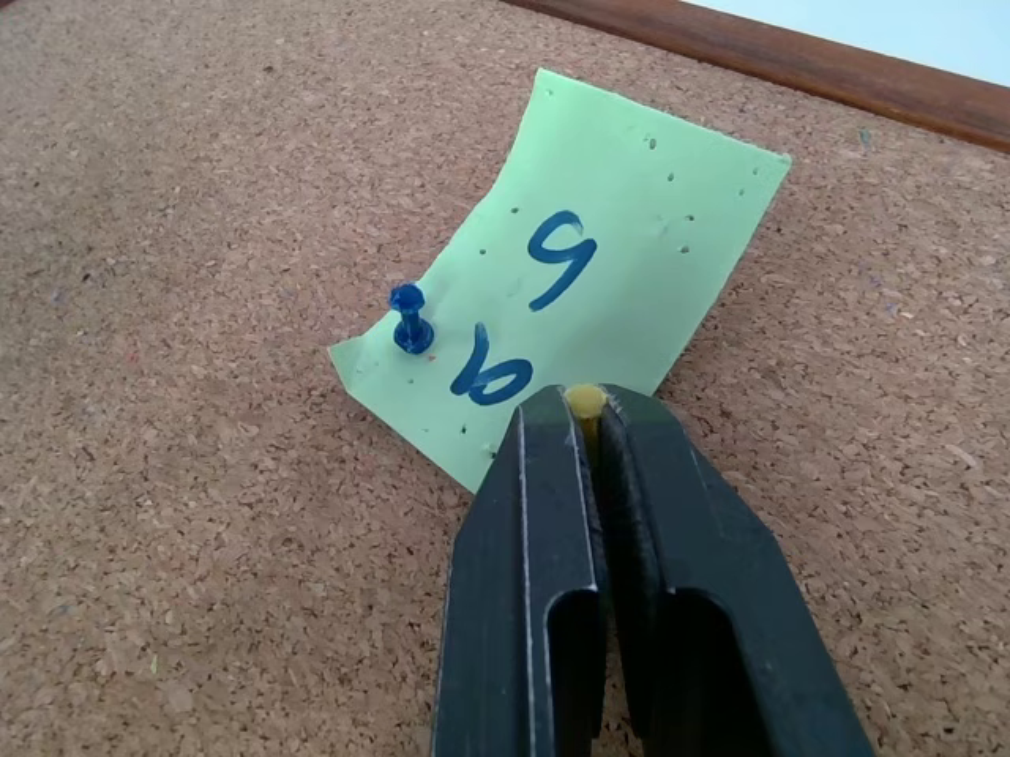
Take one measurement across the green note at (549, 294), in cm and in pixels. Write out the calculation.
True span ≈ 7.5 cm
Opposite edges: (428, 456), (680, 120)
Span in the image = sqrt((680 - 428)^2 + (456 - 120)^2) = 420 px
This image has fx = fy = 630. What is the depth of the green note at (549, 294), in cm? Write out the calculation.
Distance = focal length * true span / span in the image = 630 * 7.5 / 420 = 11.2 cm
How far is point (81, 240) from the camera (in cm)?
14.4
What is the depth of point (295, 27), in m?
0.18
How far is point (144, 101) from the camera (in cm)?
17.1
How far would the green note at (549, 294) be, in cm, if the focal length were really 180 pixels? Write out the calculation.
Distance = focal length * true span / span in the image = 180 * 7.5 / 420 = 3.2 cm
